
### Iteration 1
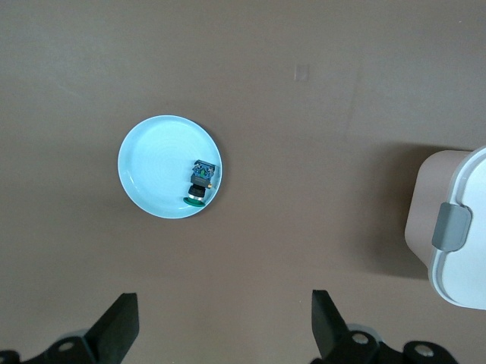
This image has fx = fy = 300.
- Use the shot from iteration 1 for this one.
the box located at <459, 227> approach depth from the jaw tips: 9 inches.

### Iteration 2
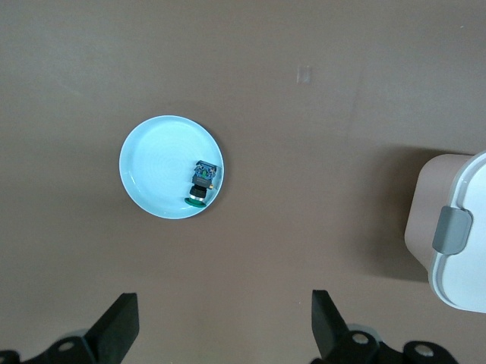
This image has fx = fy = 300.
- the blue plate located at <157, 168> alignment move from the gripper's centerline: Left: 6 inches, up: 2 inches.
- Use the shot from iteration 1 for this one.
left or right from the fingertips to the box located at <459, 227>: Right.

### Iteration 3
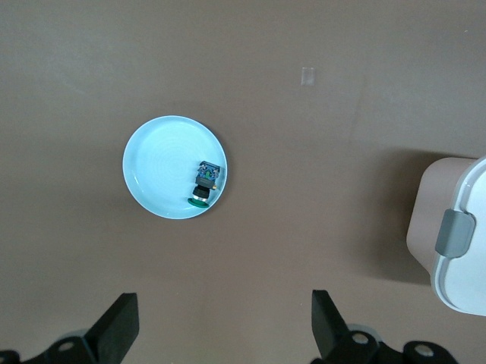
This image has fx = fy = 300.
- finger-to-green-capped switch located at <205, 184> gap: 14 inches.

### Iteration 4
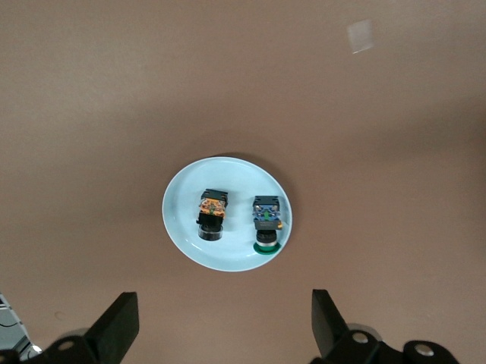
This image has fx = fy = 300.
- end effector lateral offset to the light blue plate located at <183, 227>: Left: 3 inches.
